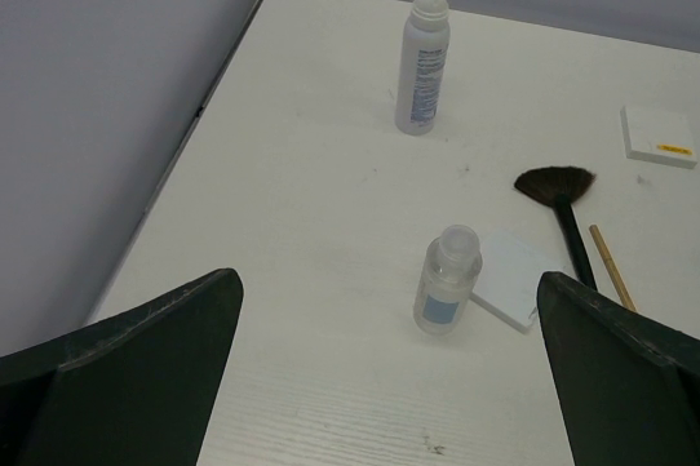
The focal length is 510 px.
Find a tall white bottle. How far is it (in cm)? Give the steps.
Pixel: (422, 62)
Opposite edges: (401, 58), (444, 65)
Apparent size = √((444 - 401)² + (65 - 58)²) = 44 px
True size ≈ 4.1 cm
Distance = focal length × true size / apparent size = 510 × 4.1 / 44 = 47.5 cm
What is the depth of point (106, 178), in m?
0.441
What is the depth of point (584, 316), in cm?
11.2
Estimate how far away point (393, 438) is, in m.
0.370
